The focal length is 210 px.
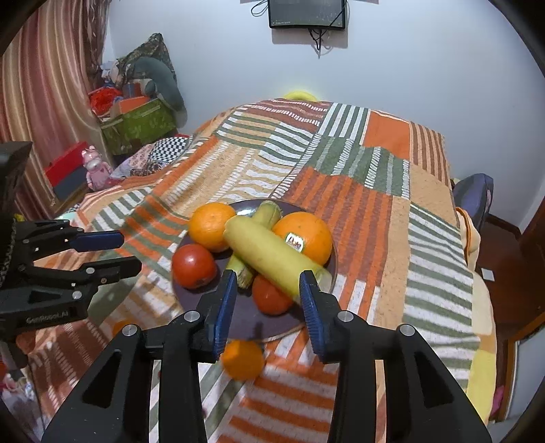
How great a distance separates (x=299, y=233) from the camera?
199mm

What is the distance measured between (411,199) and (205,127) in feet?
1.788

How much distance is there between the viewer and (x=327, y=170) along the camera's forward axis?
13.93 inches

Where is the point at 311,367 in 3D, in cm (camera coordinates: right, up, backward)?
(3.9, -12.5, -15.3)

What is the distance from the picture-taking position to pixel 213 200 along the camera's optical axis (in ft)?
1.124

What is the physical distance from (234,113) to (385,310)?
0.489m

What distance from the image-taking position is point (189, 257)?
207mm

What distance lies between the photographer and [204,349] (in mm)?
64

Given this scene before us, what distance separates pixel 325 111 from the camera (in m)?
0.454

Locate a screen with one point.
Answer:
(306, 13)

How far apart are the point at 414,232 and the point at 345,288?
0.521 feet

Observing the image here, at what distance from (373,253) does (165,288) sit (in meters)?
0.261

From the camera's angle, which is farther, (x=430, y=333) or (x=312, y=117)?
(x=312, y=117)

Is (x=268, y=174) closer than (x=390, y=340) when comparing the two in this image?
No

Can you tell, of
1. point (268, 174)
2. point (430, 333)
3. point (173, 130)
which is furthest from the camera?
point (173, 130)

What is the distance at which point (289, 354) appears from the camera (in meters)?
0.163

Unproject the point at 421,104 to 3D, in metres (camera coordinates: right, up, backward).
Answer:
(0.858, 0.672, -0.775)

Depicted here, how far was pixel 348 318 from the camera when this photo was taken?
0.075 meters

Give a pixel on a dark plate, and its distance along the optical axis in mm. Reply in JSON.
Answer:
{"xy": [248, 313], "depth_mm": 205}
